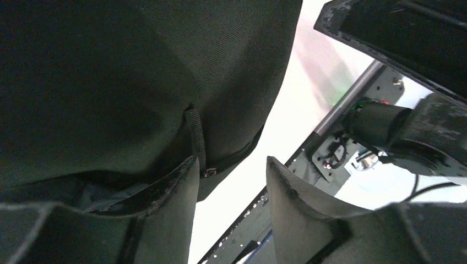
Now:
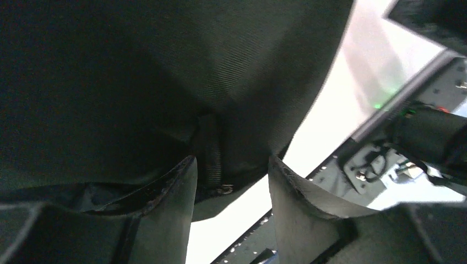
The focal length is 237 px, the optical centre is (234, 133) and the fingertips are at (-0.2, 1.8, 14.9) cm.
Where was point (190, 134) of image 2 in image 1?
[178, 126]
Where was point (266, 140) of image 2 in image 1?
[242, 128]
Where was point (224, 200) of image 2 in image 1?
[211, 181]
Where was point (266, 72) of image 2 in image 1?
[236, 73]
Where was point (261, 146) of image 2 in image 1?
[239, 133]
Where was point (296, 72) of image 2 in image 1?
[261, 72]
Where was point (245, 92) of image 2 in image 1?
[221, 90]
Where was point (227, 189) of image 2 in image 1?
[212, 173]
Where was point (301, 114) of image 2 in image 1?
[268, 105]
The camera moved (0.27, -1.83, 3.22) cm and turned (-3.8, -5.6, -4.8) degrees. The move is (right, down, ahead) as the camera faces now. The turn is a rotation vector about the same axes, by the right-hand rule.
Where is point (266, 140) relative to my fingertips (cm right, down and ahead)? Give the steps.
In image 1: (242, 128)
Lens distortion: small
With the camera's turn undone = (242, 128) rotated by (3.8, 5.6, 4.8) degrees = (266, 114)
Parallax in y = 114 - 140 = -26 px
Pixels from centre = 114 - 133 = -19 px
Depth = (focal length × move down - pixels from centre × move ahead) / parallax = (237 × (-1.83) - (-19) × 3.22) / (-26) = (-433.71 - (-61.18)) / (-26) = -372.53 / (-26) = 14.3 cm
Right of the camera = (x - centre x) × depth / focal length = (266 - 234) × 14.3 / 237 = 1.9 cm
Down from the camera = (y - centre y) × depth / focal length = (140 - 133) × 14.3 / 237 = 0.4 cm
Offset = (right, down, depth) - fingertips = (1.9, 0.4, 14.3) - (-0.2, 1.8, 14.9) = (2.1, -1.4, -0.6) cm
Between the fingers? maybe
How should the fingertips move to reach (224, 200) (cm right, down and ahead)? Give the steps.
In image 1: (211, 181)
Lens distortion: small
With the camera's turn undone = (211, 181) rotated by (3.8, 5.6, 4.8) degrees = (231, 164)
Parallax in y = 164 - 200 = -36 px
Pixels from centre = 164 - 133 = 31 px
Depth = (focal length × move down - pixels from centre × move ahead) / parallax = (237 × (-1.83) - 31 × 3.22) / (-36) = (-433.71 - 99.82) / (-36) = -533.53 / (-36) = 14.8 cm
Right of the camera = (x - centre x) × depth / focal length = (224 - 234) × 14.8 / 237 = -0.6 cm
Down from the camera = (y - centre y) × depth / focal length = (200 - 133) × 14.8 / 237 = 4.2 cm
Offset = (right, down, depth) - fingertips = (-0.6, 4.2, 14.8) - (-0.2, 1.8, 14.9) = (-0.4, 2.4, -0.1) cm
Between the fingers? maybe
